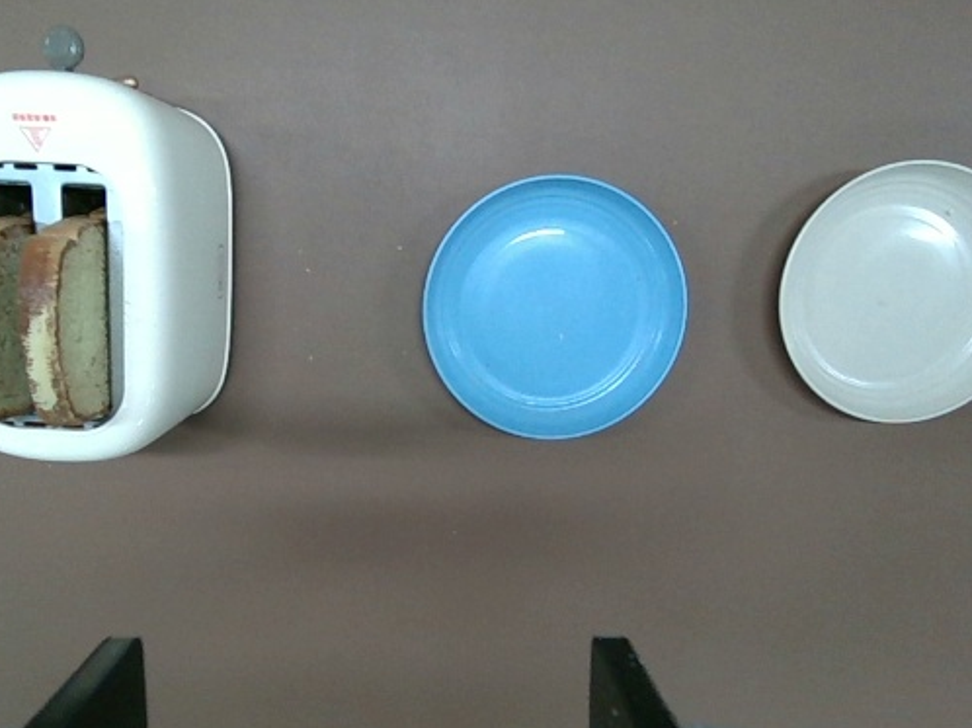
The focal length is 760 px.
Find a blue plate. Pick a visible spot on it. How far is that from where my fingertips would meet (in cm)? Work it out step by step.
Where the fingertips would meet: pixel (370, 652), depth: about 16.4 cm
Blue plate: pixel (557, 299), depth: about 58.3 cm
Ahead = object depth - fingertip depth = 58.3 - 16.4 = 41.9 cm
Right of the fingertips: about 11.7 cm
Down from the fingertips: about -11.4 cm
Straight-line distance = sqrt(ahead^2 + right^2 + down^2) = sqrt(41.9^2 + 11.7^2 + (-11.4)^2) = 45.0 cm
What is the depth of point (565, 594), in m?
0.629
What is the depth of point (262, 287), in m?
0.587
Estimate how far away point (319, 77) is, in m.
0.561
